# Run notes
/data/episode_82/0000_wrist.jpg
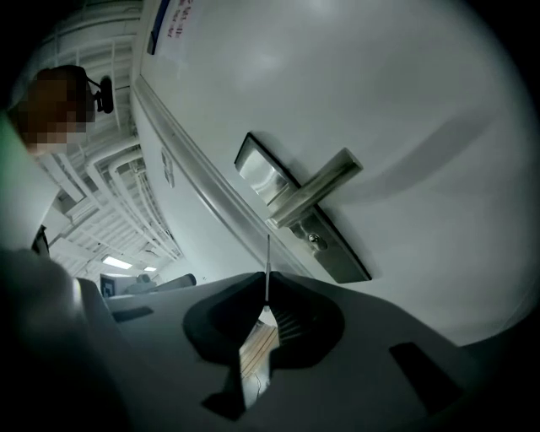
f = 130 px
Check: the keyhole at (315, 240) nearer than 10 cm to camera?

Nope

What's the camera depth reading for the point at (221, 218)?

About 32.8 cm from the camera.

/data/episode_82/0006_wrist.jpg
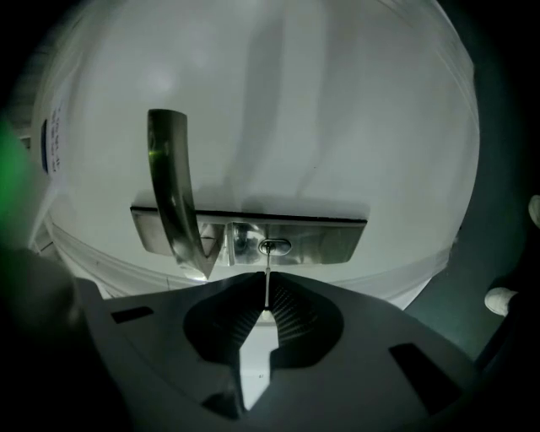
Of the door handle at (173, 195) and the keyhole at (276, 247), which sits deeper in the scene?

Looks like the keyhole.

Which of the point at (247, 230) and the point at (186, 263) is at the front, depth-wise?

The point at (186, 263), I think.

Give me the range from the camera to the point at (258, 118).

Looks like 10.4 cm.

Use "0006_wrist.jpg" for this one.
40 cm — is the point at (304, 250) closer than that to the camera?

Yep

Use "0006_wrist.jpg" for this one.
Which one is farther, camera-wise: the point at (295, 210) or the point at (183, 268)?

The point at (295, 210) is more distant.

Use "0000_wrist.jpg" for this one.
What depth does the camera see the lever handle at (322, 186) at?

The camera is 9.7 cm from the lever handle at (322, 186).

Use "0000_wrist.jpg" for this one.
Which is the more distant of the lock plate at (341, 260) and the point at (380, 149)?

Farther: the lock plate at (341, 260)

